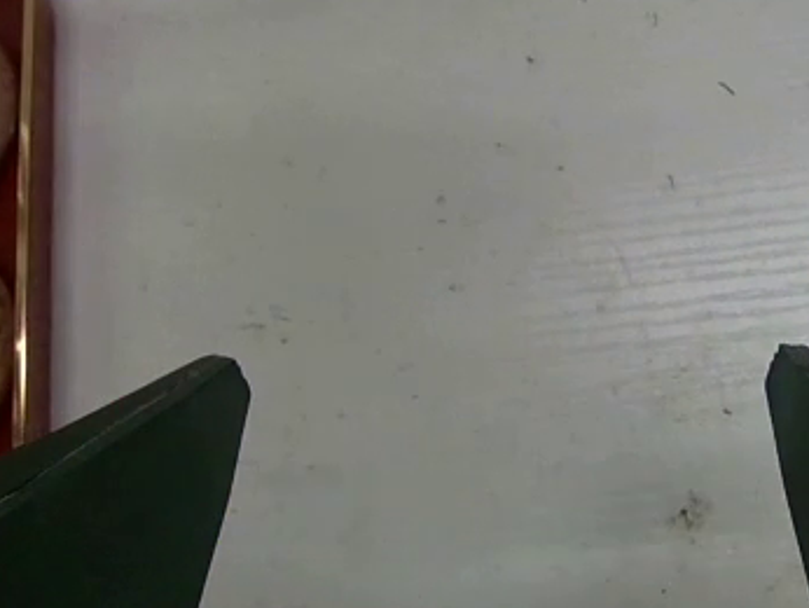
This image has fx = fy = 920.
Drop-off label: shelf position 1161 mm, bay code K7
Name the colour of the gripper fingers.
Very dark green, almost black
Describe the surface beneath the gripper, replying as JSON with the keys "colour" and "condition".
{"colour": "pale grey-white", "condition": "scattered with small dark specks and marks"}
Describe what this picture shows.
Two dark gripper fingers reach in from the lower corners over a mostly bare, pale surface with small marks and specks, with the edge of a reddish object at the left.
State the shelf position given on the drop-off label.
The shelf position is 1161 mm.
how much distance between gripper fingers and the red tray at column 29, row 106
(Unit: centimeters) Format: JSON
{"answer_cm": 16.2}
